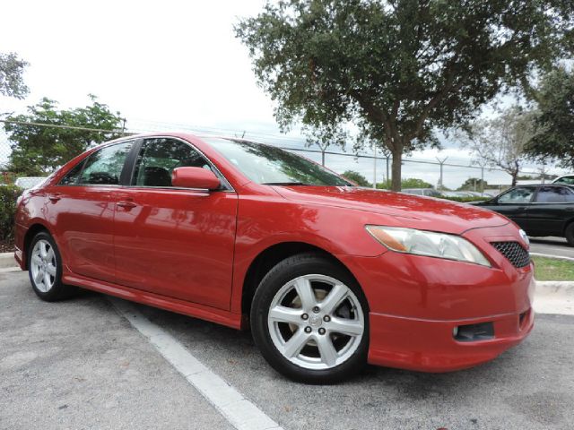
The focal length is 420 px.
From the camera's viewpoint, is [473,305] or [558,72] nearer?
[473,305]

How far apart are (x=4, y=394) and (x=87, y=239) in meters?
1.49

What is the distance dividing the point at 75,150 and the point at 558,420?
69.8ft

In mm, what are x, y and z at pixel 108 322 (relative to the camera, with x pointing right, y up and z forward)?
(-1446, -873, 3410)

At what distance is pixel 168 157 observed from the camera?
10.6 ft

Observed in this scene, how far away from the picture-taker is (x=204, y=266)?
2707mm

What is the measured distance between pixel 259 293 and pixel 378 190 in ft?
4.05

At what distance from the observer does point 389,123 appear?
1249 centimetres

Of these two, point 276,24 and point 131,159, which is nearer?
point 131,159

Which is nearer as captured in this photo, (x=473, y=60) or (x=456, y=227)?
(x=456, y=227)

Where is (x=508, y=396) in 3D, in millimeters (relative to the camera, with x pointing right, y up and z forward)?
(1178, -964, 2240)

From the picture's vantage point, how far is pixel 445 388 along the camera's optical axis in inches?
91.9

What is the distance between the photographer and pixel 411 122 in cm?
1339

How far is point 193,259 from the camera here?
275 cm

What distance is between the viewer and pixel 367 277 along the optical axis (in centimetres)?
213

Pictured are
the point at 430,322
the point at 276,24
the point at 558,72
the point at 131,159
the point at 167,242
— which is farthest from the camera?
the point at 558,72

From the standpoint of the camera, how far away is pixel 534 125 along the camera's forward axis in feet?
70.0

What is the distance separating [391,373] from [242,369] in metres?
0.90

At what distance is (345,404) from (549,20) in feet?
39.2

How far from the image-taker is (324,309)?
7.52 ft

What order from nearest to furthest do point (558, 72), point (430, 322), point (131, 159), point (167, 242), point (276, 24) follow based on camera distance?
1. point (430, 322)
2. point (167, 242)
3. point (131, 159)
4. point (276, 24)
5. point (558, 72)

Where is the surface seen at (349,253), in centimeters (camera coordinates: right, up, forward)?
(32, -20, 217)

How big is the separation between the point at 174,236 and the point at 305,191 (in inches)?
37.4
